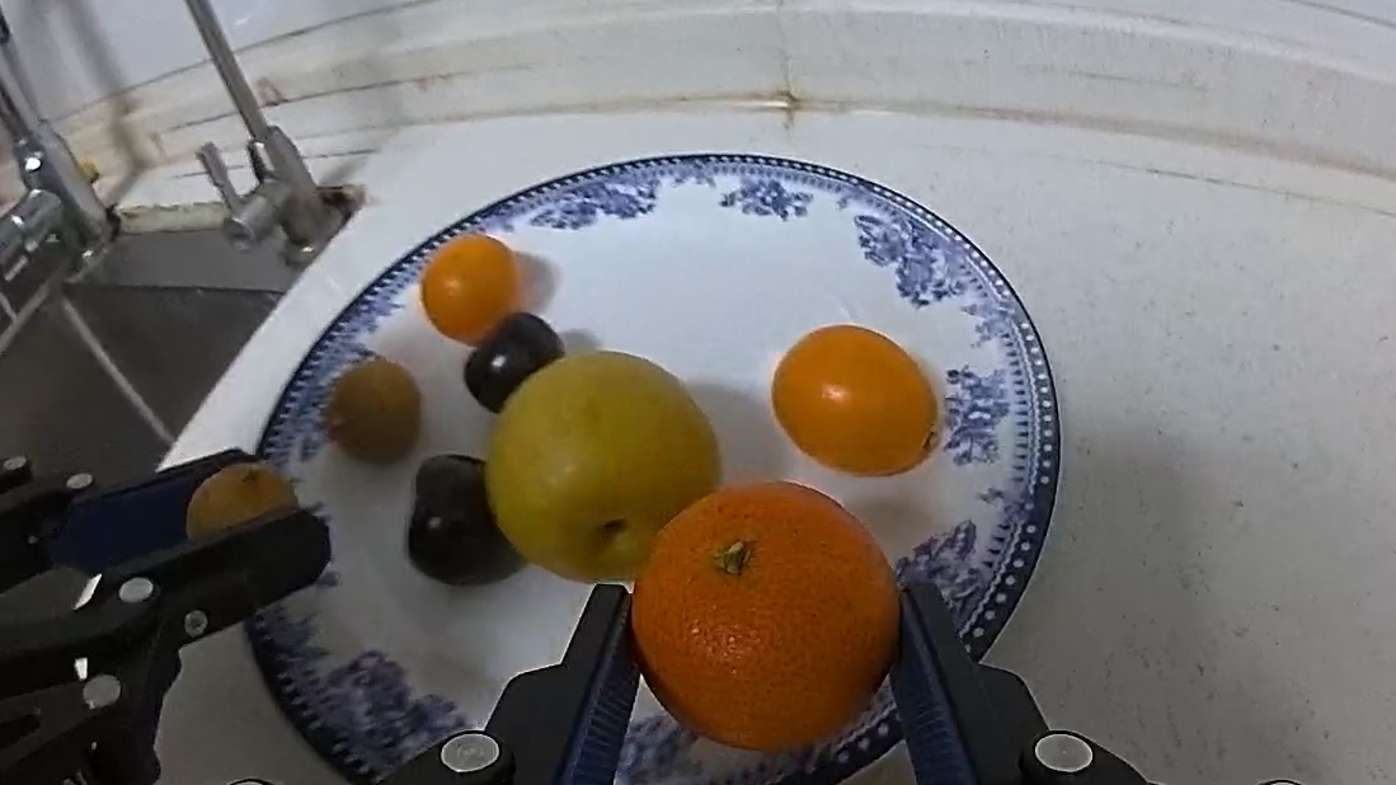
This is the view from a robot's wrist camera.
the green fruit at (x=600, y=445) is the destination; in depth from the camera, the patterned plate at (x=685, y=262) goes closer
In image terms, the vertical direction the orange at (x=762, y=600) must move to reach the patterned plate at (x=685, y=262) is up.
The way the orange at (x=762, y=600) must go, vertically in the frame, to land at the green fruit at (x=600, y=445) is up.
